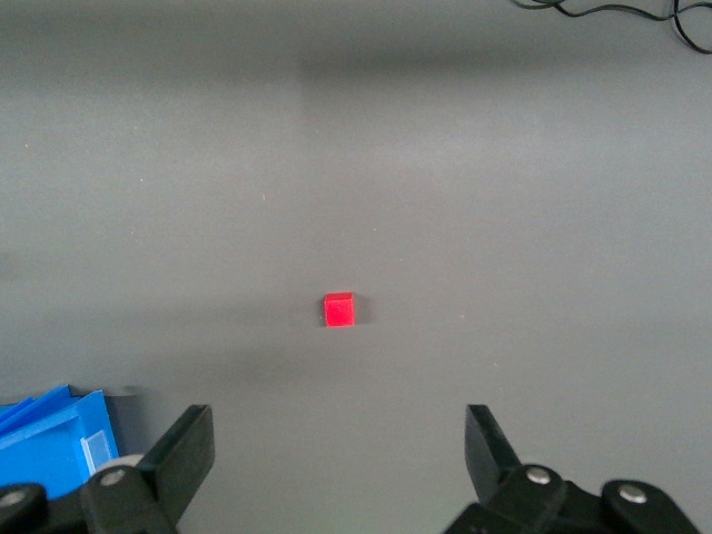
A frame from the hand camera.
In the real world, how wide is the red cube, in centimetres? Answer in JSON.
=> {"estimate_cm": 3.8}
